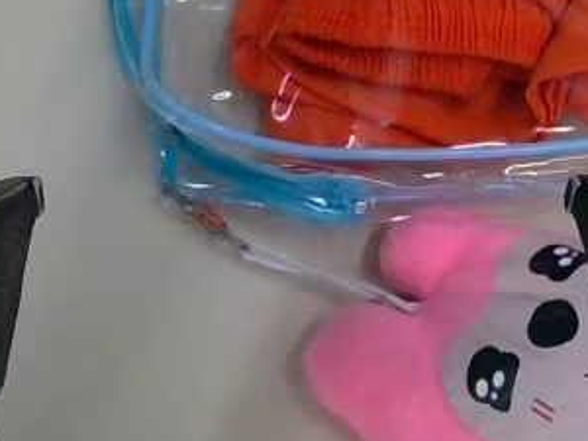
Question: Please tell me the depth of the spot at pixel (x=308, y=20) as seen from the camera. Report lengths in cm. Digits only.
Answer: 24.6

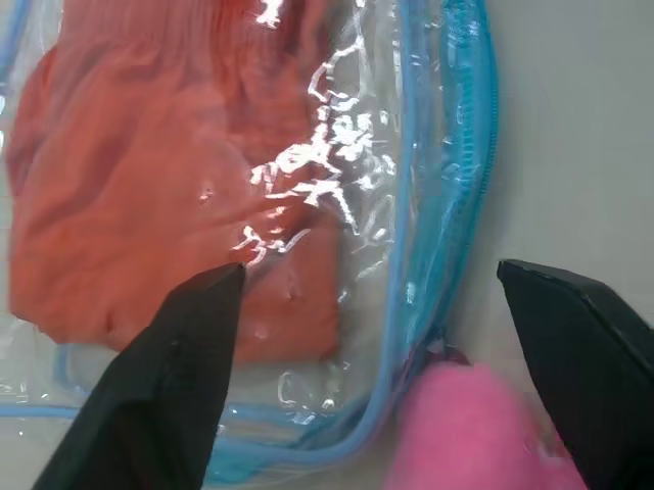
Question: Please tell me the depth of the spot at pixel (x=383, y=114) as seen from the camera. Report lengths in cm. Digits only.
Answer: 14.5

